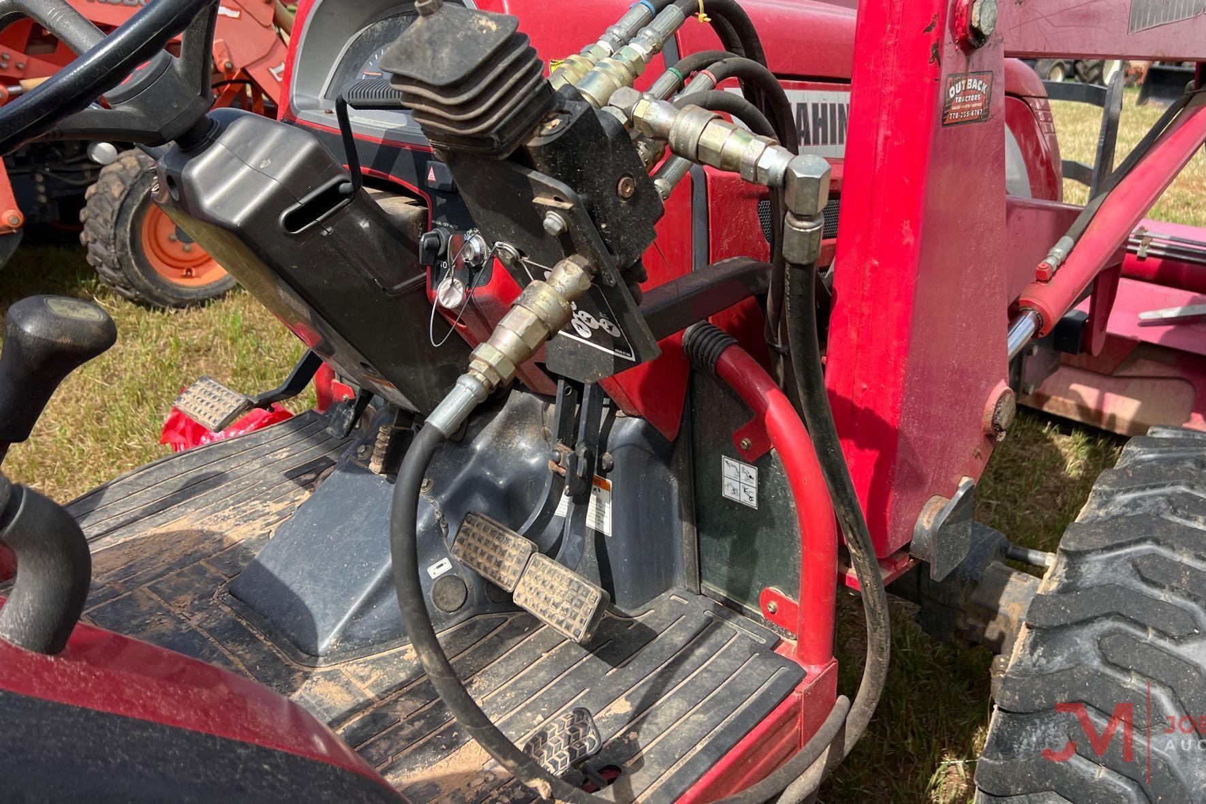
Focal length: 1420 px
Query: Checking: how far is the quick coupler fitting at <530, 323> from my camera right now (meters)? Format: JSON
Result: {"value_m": 1.12}
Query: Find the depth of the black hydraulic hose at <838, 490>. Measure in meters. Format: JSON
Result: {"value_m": 1.31}
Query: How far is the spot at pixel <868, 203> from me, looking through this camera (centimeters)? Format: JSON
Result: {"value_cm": 132}
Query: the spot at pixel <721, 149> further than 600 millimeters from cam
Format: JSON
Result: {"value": true}
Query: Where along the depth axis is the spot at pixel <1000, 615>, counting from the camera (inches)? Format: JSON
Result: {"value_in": 61}
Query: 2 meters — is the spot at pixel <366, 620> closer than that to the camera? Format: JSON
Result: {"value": true}
